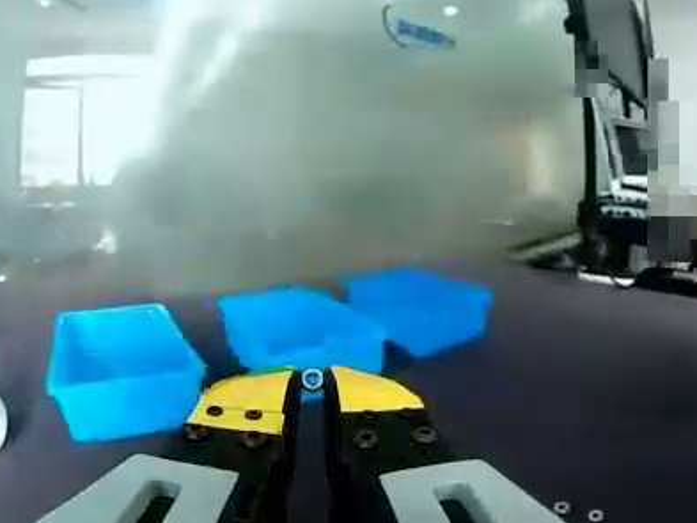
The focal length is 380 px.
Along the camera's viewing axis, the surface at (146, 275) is 55.4 centimeters out.
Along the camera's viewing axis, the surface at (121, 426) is 22.3 centimeters out.
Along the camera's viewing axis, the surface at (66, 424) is 22.1 centimeters out.
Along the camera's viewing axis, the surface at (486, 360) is 37.9 centimeters out.
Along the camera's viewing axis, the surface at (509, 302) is 55.7 centimeters out.
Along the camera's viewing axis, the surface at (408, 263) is 82.9 centimeters out.
